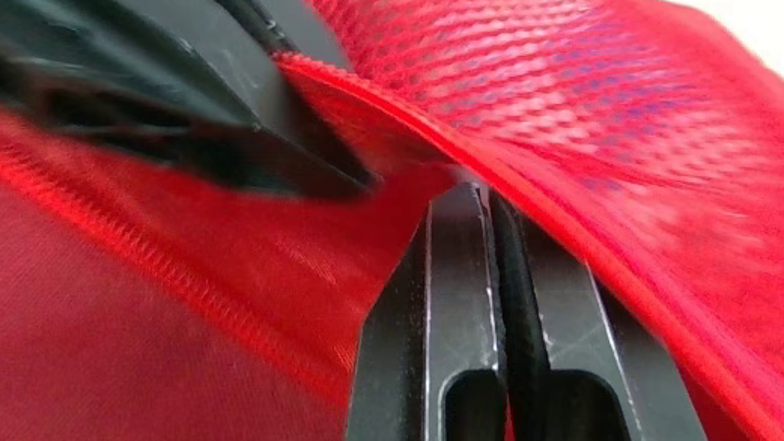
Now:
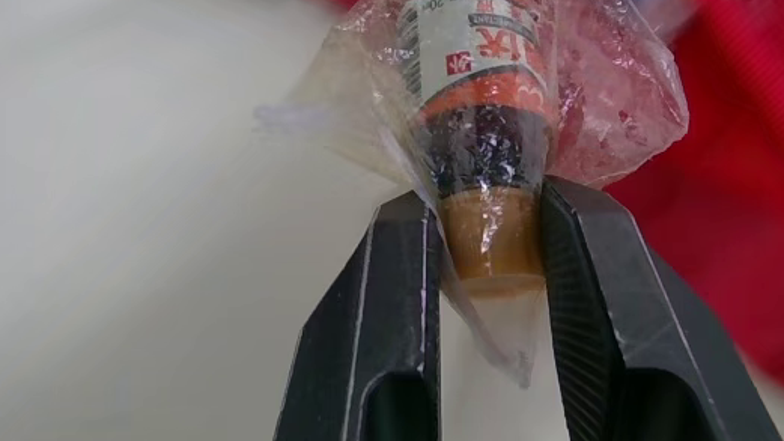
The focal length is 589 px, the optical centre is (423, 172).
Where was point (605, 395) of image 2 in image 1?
on the gripper
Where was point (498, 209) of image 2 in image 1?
moved
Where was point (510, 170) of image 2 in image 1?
moved
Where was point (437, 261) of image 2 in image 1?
on the gripper
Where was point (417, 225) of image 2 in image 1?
on the gripper
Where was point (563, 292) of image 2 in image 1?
on the gripper
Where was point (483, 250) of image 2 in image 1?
moved
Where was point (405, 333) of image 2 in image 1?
on the gripper
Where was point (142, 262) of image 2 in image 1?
out of view
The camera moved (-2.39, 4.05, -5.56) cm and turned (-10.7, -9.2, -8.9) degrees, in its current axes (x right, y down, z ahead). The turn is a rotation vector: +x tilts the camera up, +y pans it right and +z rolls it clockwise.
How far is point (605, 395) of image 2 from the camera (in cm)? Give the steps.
Same point in image 1: it moves with the camera, so can't triangulate
Estimated depth ≈ 6.1 cm
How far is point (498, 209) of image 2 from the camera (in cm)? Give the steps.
Same point in image 1: it moved, so can't triangulate
Estimated depth ≈ 9.0 cm
